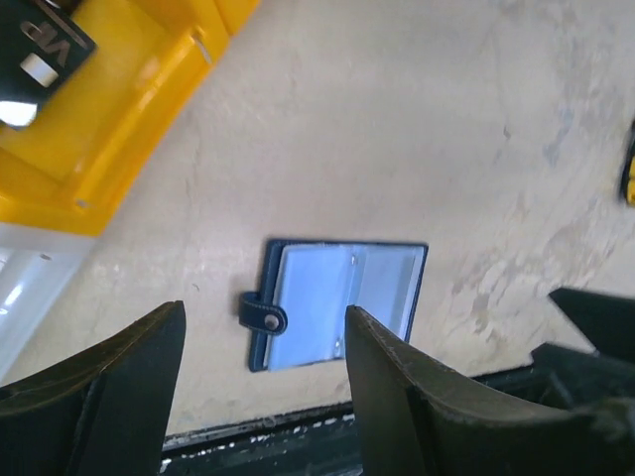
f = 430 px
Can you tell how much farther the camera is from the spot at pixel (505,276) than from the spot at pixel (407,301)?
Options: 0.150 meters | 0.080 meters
0.080 meters
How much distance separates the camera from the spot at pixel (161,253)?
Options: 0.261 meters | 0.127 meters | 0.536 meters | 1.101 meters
0.261 meters
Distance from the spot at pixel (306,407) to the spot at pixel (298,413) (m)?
0.008 meters.
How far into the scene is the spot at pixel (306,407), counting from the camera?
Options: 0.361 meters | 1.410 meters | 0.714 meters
0.361 meters
